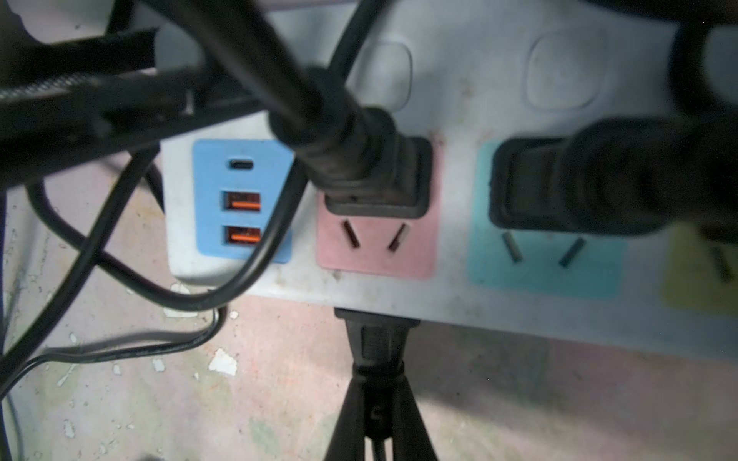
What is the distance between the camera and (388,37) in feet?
0.228

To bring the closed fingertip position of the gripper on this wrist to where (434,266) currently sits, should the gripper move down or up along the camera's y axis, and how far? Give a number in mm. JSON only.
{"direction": "up", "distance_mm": 43}

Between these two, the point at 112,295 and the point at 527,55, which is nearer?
the point at 527,55

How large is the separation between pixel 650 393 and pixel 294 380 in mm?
134

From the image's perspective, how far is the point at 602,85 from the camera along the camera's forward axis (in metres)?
0.063

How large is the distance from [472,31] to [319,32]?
41 millimetres

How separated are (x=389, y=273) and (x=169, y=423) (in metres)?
0.158

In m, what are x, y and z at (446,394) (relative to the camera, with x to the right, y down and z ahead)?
(0.030, 0.059, 0.104)

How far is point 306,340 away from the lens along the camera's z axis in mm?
115

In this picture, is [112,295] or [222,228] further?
[112,295]

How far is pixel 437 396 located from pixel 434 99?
0.101m

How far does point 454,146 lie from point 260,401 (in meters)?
0.134

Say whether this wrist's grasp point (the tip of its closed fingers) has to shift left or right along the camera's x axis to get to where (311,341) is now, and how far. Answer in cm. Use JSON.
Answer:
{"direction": "left", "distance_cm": 2.7}

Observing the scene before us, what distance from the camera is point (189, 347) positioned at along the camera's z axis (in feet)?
0.415

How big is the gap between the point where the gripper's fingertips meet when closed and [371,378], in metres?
0.014

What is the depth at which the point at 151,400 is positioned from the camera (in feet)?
0.463

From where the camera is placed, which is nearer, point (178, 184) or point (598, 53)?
point (598, 53)

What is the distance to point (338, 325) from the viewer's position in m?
0.111

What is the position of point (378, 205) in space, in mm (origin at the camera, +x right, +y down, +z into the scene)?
(2, -8, 68)

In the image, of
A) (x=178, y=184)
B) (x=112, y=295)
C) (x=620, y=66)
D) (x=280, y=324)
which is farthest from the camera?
(x=112, y=295)

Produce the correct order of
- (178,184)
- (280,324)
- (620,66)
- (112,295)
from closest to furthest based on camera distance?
1. (620,66)
2. (178,184)
3. (280,324)
4. (112,295)

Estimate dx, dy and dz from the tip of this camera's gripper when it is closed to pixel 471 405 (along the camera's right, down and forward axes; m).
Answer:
(0.039, 0.011, 0.007)

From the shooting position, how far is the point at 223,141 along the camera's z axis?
79mm

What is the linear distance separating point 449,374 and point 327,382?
0.173 ft

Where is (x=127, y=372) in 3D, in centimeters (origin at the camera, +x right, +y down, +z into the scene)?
(-13.5, 6.9, 14.3)

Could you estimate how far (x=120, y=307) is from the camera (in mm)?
138

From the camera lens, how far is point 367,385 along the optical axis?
0.084 meters
